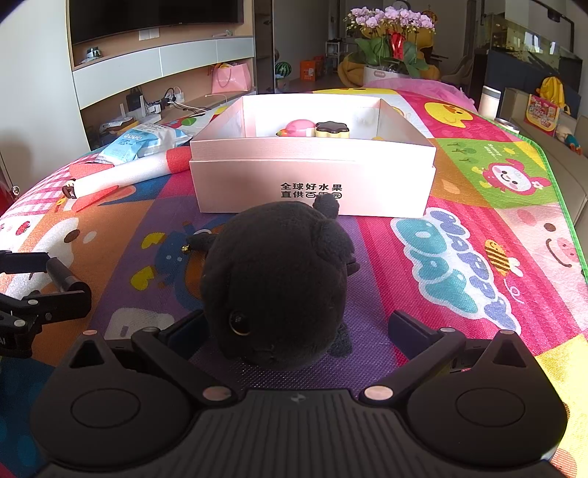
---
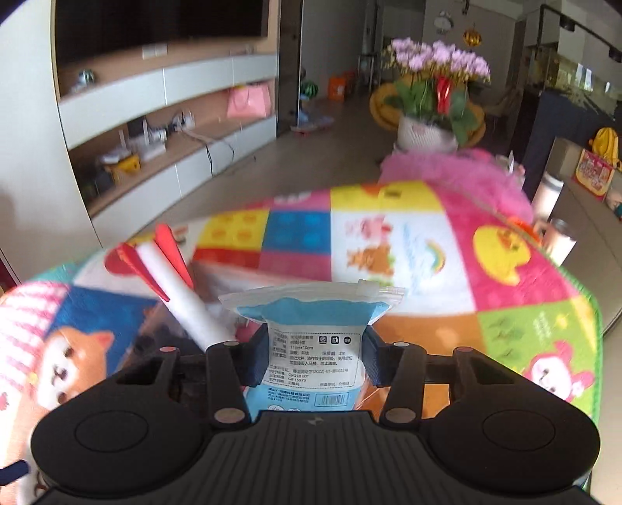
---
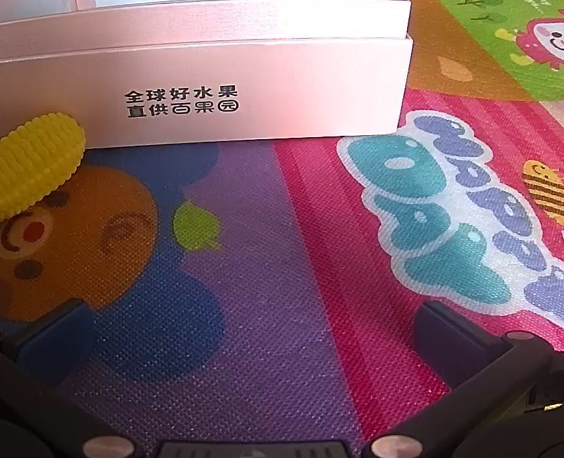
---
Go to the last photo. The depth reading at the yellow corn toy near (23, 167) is 171 millimeters.
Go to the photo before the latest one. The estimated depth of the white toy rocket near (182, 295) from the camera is 218 millimeters.
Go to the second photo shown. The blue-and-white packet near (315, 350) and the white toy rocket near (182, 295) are 148 millimeters apart.
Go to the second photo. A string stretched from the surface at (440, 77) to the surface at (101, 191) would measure 1478 millimeters.
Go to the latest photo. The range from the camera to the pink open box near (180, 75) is 190 millimeters.
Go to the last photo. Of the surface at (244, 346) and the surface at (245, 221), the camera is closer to the surface at (244, 346).
